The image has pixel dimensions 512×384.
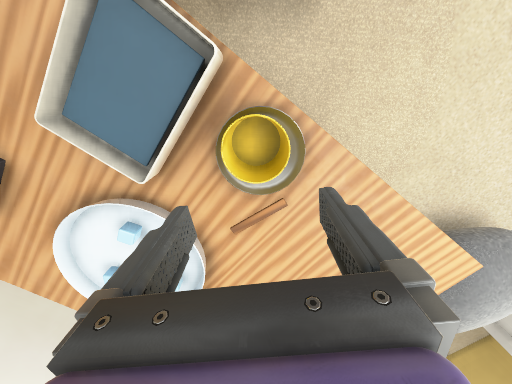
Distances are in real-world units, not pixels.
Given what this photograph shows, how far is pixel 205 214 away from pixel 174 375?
0.35 meters

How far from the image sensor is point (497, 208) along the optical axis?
1220mm

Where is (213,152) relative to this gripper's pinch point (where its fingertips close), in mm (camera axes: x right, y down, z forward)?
(-70, -82, 188)

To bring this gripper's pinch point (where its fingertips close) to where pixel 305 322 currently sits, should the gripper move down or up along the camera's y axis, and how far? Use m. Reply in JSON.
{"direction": "down", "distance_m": 0.017}

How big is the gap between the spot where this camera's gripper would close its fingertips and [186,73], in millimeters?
225

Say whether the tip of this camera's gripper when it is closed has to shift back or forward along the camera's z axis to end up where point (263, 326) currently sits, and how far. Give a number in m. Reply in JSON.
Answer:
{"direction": "back", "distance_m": 0.101}

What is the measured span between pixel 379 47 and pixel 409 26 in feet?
0.43

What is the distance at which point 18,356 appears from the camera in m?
0.69

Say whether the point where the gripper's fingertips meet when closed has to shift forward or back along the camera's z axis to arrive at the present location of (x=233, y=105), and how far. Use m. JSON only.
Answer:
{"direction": "forward", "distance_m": 0.158}

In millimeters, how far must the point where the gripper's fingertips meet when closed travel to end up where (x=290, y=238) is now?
278

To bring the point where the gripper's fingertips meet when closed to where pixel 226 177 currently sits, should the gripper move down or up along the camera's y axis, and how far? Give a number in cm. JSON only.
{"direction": "up", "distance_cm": 4.0}

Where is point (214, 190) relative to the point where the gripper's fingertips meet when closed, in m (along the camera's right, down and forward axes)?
(-0.074, -0.018, 0.216)

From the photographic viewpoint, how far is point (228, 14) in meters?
0.86

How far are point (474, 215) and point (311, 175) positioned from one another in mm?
1525

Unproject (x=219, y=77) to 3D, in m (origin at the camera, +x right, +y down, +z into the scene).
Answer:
(-0.053, -0.165, 0.295)

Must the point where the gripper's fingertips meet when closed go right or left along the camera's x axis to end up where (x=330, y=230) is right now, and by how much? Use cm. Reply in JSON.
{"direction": "right", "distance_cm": 4.7}

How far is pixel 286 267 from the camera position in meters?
0.44

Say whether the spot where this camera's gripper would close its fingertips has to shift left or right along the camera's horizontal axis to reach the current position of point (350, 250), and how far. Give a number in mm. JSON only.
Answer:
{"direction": "right", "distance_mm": 42}

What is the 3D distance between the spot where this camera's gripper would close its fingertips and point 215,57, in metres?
0.20

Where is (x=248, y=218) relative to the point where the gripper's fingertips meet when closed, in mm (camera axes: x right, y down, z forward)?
(-13, 34, 233)
